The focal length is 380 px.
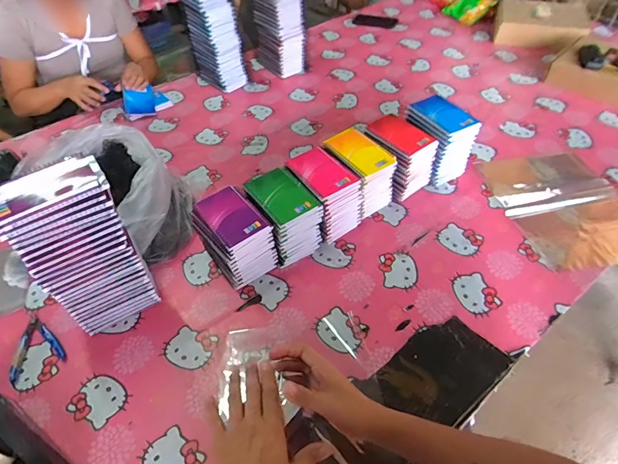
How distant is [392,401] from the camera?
0.601 meters

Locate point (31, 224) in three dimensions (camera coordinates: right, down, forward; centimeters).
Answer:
(-35.8, -0.9, 48.3)

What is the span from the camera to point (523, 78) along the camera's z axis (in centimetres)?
122.7

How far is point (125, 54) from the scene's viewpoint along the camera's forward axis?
1.300m

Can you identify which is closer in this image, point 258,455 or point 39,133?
point 258,455

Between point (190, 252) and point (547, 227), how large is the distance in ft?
2.452

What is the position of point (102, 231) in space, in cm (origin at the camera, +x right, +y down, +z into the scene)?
(-30.5, -0.1, 55.6)

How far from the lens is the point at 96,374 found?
2.051 ft

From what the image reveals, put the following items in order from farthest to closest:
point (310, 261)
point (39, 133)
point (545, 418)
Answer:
point (545, 418) → point (39, 133) → point (310, 261)

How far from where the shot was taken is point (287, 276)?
2.445ft

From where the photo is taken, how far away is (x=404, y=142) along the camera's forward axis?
0.789 m

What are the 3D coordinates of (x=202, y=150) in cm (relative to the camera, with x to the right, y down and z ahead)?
(-28.5, -21.9, 101.7)

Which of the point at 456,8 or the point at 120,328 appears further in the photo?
the point at 456,8

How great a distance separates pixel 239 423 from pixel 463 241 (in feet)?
1.891

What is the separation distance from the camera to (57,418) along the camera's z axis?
58.0 cm

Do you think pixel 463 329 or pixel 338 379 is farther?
pixel 463 329

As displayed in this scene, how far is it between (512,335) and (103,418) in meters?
0.681

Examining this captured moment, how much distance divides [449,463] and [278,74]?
116.7 centimetres

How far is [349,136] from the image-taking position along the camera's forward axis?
31.69 inches

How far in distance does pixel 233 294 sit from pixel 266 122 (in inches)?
22.53

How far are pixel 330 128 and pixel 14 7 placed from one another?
3.115 feet

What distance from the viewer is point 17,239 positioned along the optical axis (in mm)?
485

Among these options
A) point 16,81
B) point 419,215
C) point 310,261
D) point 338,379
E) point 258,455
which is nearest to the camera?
point 258,455
